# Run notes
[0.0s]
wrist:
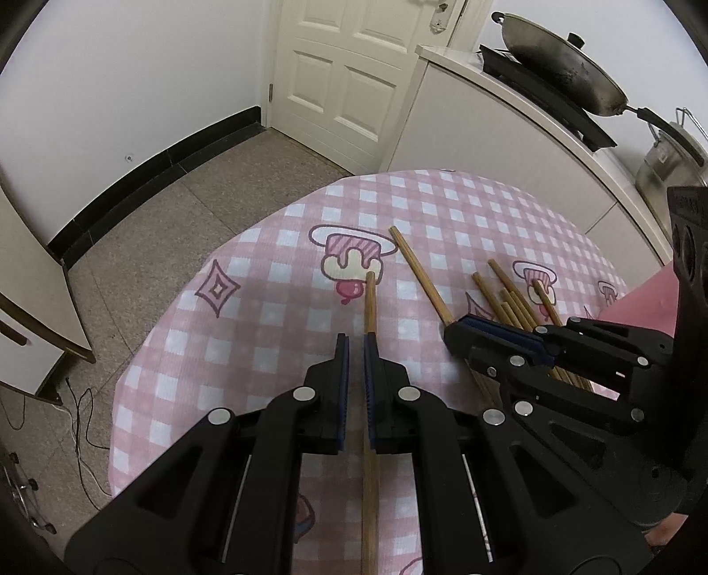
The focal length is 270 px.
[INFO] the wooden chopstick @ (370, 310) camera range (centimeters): 14.4
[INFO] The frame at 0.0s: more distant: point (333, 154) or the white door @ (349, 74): point (333, 154)
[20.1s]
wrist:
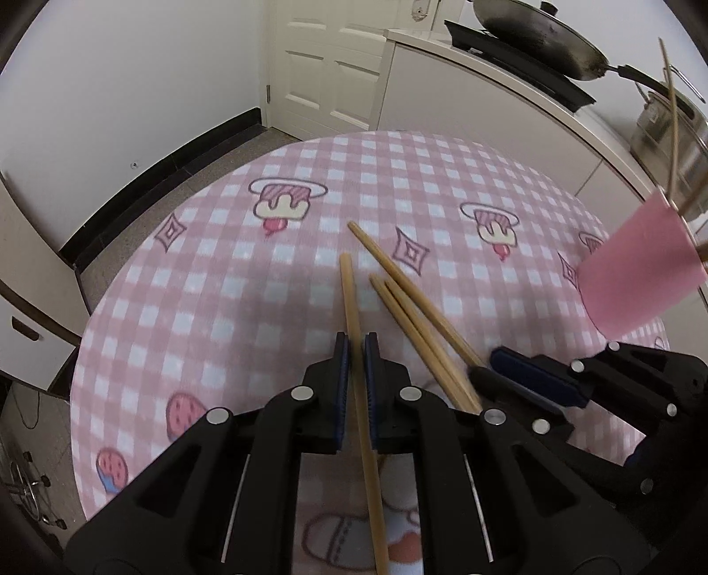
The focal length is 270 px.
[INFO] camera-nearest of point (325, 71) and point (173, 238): point (173, 238)
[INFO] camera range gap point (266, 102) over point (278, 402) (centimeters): 119.5
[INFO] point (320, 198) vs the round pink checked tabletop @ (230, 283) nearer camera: round pink checked tabletop @ (230, 283)
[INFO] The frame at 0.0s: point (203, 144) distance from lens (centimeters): 117.2
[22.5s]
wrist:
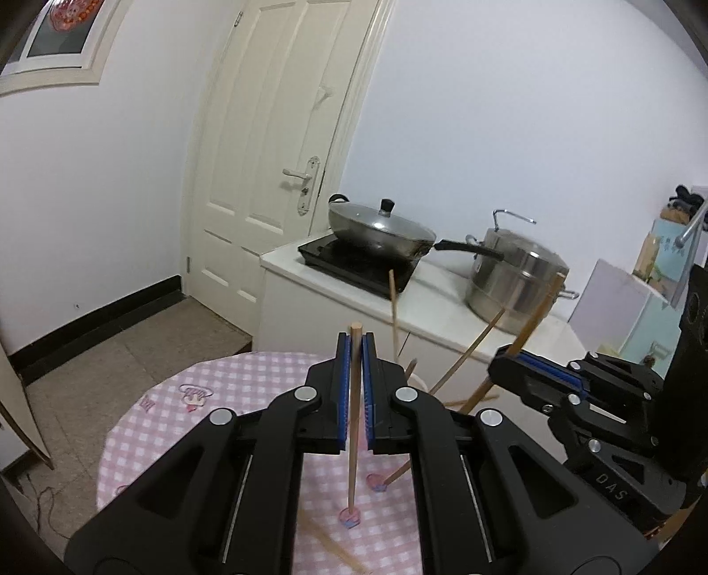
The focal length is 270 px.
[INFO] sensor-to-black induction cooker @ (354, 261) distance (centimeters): 69.8
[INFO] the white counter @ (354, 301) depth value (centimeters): 59.9
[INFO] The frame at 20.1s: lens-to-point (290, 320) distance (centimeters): 13.0
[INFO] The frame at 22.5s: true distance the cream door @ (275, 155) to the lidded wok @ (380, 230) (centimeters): 76.0
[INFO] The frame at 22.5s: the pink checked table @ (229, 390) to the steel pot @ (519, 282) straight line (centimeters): 65.9
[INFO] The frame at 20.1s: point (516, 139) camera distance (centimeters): 33.6
